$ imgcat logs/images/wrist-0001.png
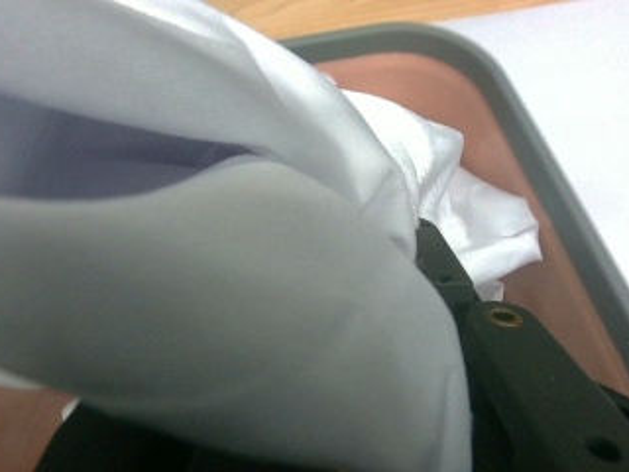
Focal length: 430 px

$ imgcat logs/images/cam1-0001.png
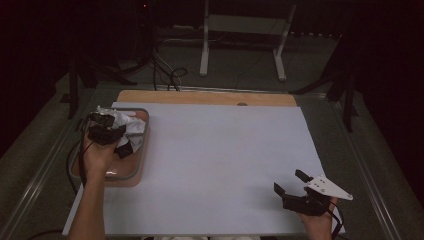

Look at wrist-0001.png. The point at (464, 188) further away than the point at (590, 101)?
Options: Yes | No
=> No
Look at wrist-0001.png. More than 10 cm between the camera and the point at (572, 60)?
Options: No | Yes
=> Yes
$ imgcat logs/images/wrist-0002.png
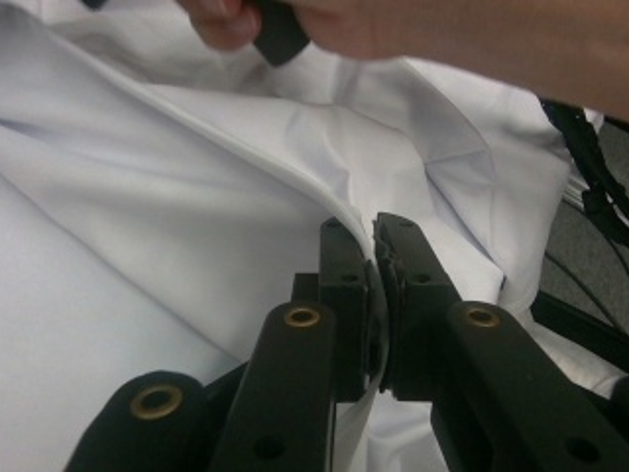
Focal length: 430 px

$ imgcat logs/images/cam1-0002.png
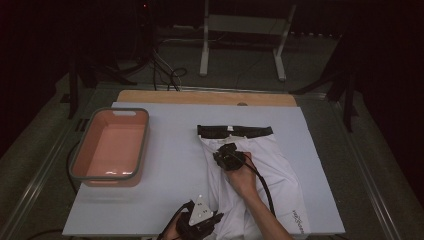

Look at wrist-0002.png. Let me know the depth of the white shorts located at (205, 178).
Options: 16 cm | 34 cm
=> 16 cm
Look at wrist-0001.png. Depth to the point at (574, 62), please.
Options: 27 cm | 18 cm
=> 27 cm
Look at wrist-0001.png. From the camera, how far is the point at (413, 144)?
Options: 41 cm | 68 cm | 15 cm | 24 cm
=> 15 cm
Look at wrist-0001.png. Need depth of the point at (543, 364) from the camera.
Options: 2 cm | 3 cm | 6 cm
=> 6 cm
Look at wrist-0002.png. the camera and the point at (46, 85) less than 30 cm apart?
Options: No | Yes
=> Yes
